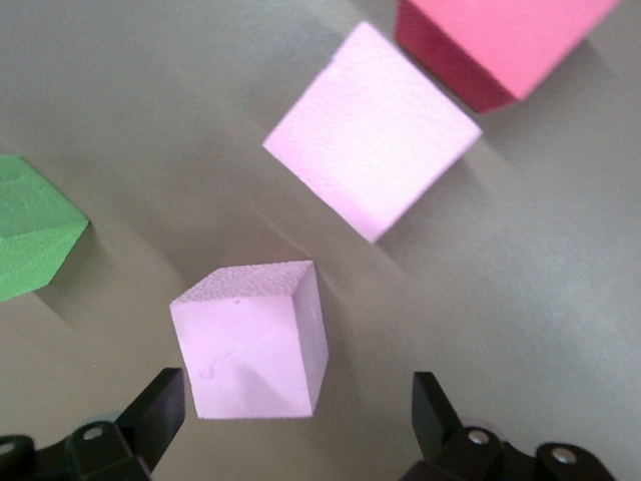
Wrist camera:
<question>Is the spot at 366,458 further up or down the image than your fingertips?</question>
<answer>Down</answer>
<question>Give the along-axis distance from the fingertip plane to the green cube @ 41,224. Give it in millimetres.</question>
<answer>55 millimetres</answer>
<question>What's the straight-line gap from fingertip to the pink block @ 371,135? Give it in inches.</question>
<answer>4.3 inches</answer>
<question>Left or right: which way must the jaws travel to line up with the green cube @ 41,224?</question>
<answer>Left</answer>
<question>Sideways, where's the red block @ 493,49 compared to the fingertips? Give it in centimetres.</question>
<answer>7.2 centimetres to the right</answer>
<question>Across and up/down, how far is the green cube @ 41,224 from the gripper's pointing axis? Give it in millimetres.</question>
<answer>146 millimetres to the left and 69 millimetres up</answer>
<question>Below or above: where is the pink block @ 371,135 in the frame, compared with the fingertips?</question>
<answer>Above</answer>
